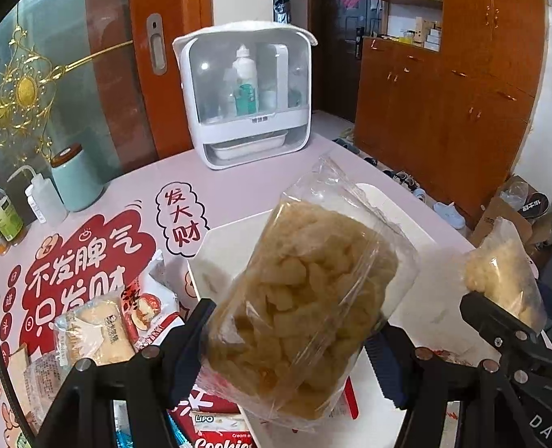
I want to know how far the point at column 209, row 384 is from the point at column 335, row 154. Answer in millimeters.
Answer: 550 mm
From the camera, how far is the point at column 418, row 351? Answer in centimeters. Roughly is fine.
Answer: 7 cm
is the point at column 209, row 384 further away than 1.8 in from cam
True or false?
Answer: true
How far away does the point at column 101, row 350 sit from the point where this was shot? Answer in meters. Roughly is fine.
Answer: 0.21 m
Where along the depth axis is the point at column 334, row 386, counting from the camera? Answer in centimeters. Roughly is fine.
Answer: 7 cm
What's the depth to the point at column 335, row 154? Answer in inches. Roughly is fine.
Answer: 22 in
